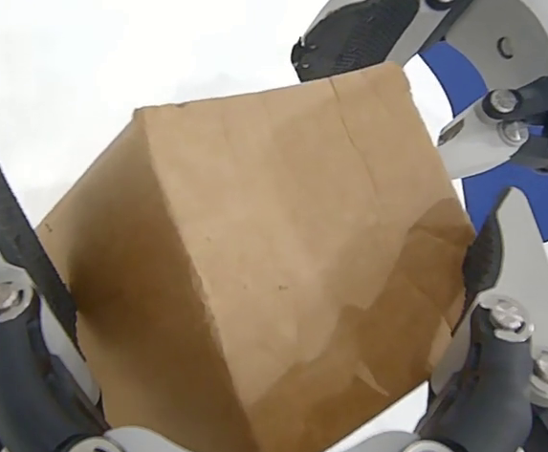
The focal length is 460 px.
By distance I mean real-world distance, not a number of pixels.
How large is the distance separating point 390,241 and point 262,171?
37 millimetres

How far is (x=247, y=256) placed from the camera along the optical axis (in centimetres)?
9.8

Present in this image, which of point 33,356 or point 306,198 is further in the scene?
point 306,198

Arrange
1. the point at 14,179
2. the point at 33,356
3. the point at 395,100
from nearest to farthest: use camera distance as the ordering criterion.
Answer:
the point at 33,356 < the point at 395,100 < the point at 14,179

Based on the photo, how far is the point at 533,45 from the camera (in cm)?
15.5

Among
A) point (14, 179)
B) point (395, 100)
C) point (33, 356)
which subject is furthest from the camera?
point (14, 179)

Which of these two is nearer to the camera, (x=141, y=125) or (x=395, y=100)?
(x=141, y=125)

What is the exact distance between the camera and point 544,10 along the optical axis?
14.9cm

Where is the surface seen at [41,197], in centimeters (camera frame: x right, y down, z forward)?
(-8.1, -1.0, 15.6)

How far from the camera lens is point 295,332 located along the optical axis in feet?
0.32

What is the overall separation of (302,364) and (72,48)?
0.549 feet

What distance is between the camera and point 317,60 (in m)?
0.16

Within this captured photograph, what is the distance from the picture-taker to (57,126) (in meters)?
0.17

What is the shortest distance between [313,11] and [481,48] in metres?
0.24

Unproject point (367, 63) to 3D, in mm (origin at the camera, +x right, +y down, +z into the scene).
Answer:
(36, -61, 169)

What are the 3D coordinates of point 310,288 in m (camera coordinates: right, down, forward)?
(0.008, 0.013, 0.103)

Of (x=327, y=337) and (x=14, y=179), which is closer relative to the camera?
(x=327, y=337)

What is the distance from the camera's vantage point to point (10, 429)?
0.210 ft

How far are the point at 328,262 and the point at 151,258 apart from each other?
3.9cm

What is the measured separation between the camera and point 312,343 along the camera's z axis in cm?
9.9

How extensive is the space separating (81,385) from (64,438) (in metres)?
0.01

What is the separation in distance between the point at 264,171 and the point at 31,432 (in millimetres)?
66

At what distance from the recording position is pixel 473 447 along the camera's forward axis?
6.6 centimetres
